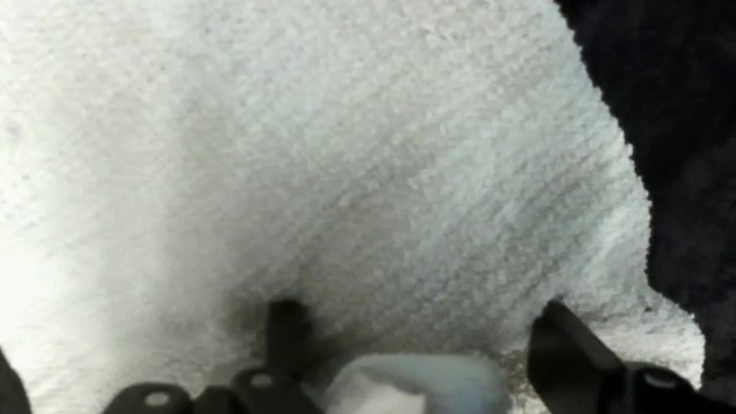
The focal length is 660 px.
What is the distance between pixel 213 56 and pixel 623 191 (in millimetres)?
102

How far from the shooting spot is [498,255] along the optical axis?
162mm

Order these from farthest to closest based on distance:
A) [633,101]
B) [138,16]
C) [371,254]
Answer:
[633,101] → [371,254] → [138,16]

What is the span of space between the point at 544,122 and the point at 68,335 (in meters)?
0.13

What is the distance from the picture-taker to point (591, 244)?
0.17 meters

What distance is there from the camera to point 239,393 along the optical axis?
11.5 cm

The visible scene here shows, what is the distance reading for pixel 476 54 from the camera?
15.0 cm

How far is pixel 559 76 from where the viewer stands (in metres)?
0.15

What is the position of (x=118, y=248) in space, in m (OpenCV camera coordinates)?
(-0.060, 0.010, 0.152)

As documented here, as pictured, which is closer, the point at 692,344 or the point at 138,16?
the point at 138,16

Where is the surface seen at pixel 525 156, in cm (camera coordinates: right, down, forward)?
(3.6, -1.1, 15.8)

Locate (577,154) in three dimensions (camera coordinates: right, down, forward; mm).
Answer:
(48, -12, 161)

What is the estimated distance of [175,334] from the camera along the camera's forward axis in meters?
0.16

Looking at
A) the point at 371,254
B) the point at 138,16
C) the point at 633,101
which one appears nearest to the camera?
the point at 138,16

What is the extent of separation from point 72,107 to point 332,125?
0.189 feet

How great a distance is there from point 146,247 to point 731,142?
0.525 ft

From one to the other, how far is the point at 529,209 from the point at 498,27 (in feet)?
0.14

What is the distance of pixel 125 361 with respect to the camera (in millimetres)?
161

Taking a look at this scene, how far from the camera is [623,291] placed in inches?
6.76

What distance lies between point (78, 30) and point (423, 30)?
74mm

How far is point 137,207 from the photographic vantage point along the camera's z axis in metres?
0.15

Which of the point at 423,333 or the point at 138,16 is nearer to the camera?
the point at 138,16
